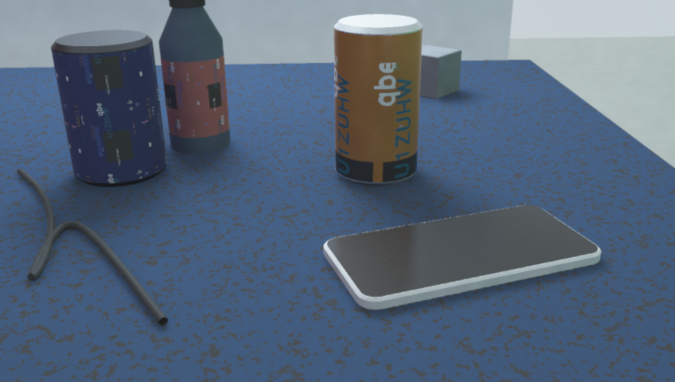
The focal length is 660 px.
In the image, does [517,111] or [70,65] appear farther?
[517,111]

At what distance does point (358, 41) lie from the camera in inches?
18.61

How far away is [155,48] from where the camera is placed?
3.438 feet

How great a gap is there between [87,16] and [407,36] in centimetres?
72.0

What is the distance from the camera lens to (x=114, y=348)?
0.332 m

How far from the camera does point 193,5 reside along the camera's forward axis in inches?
21.70

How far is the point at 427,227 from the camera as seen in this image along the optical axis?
1.425 feet

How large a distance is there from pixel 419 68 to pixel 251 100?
0.293 m

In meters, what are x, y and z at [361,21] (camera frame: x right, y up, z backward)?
(0.018, 0.126, -0.494)

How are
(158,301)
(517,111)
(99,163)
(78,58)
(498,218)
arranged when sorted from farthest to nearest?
(517,111) > (99,163) > (78,58) > (498,218) > (158,301)

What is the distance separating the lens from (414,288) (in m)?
0.366

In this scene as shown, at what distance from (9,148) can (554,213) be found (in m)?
0.475

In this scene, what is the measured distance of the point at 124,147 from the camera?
20.01 inches

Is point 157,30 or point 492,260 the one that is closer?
point 492,260

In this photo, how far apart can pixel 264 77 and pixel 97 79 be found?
0.372m

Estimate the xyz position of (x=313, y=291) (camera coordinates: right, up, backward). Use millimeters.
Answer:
(-14, -57, -379)

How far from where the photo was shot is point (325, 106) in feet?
2.366
